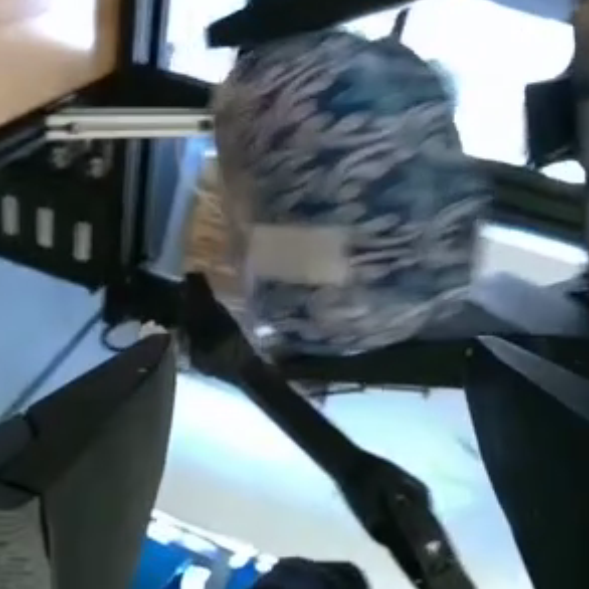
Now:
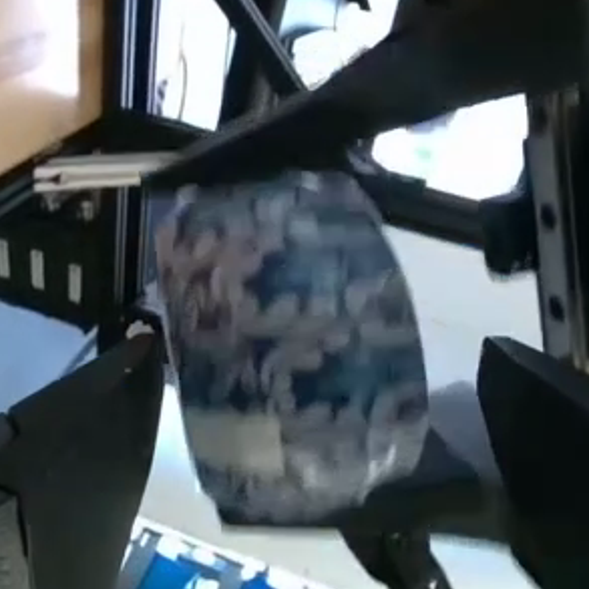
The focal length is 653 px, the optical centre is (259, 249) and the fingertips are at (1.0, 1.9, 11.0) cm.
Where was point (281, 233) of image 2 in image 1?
[348, 62]
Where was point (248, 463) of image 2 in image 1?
[312, 279]
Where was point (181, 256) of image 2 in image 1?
[247, 88]
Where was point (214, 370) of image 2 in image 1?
[282, 183]
